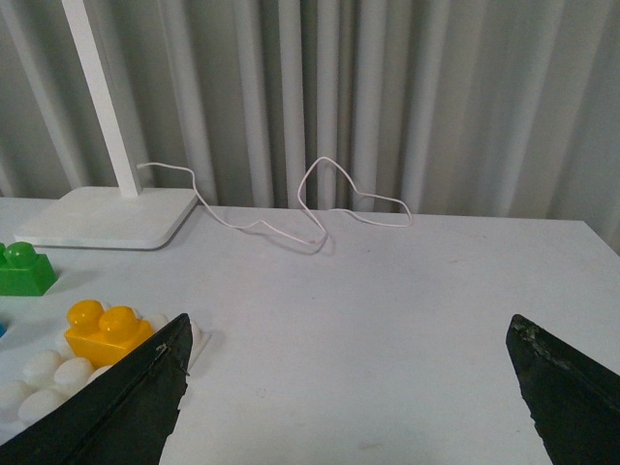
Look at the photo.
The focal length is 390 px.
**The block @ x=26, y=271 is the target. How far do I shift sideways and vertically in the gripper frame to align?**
Move 30.6 centimetres left and 16.2 centimetres down.

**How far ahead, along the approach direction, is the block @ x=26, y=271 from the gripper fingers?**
25.1 centimetres forward.

